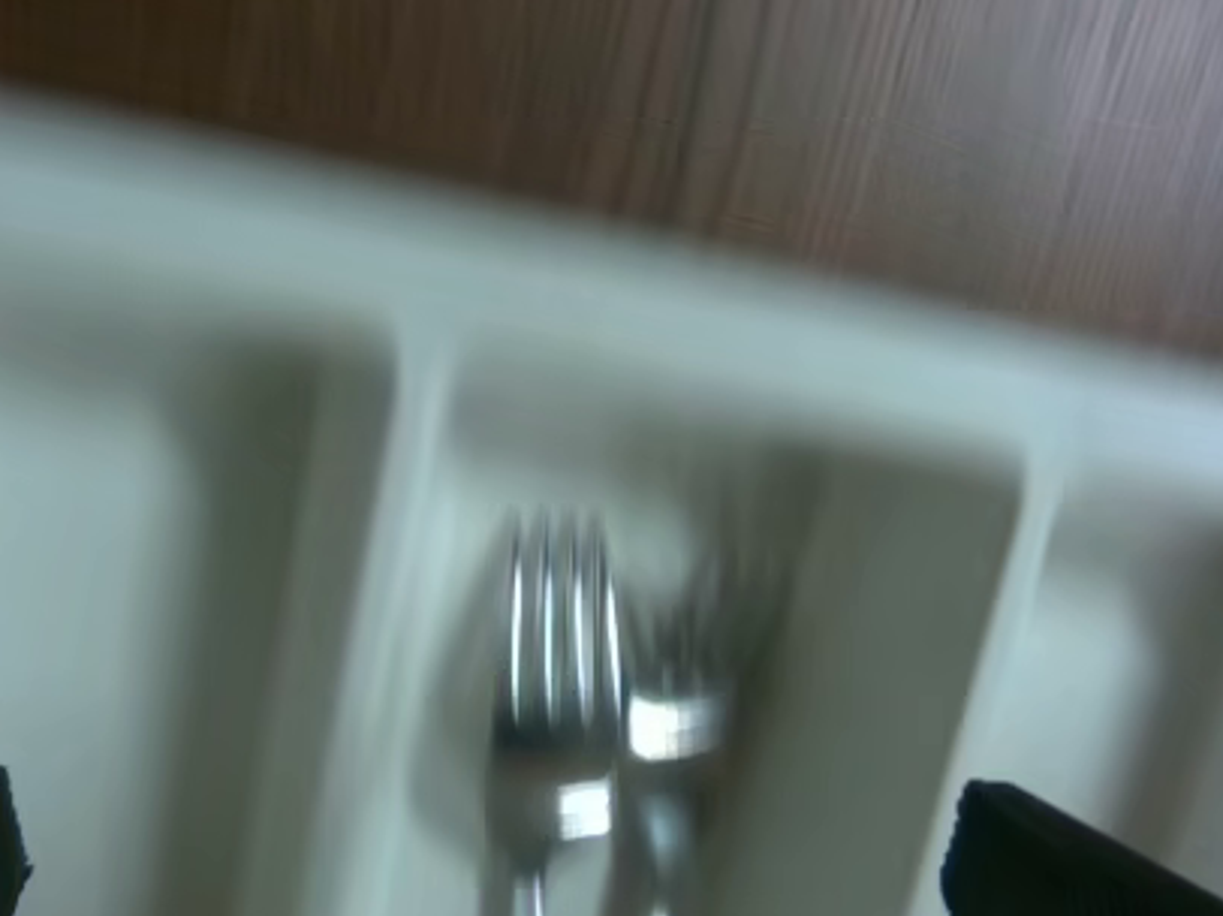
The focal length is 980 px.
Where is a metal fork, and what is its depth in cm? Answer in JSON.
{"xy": [561, 676], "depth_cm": 20.0}
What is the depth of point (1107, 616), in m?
0.21
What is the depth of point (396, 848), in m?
0.20
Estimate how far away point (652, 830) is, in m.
0.21
